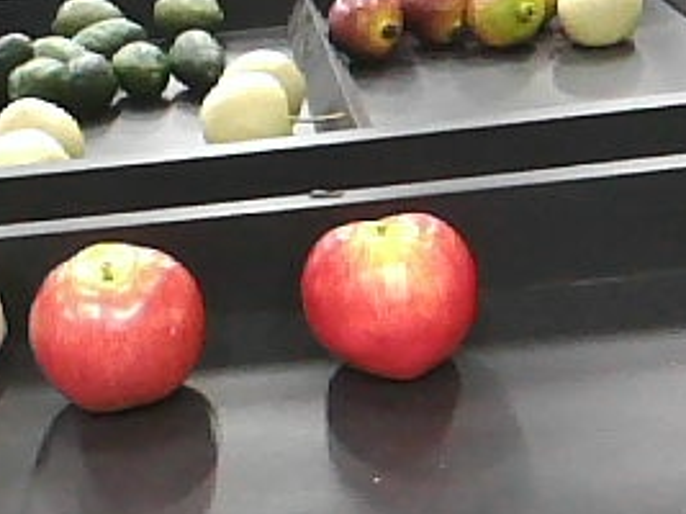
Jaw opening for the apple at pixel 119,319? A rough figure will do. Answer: Approximately 10 cm.
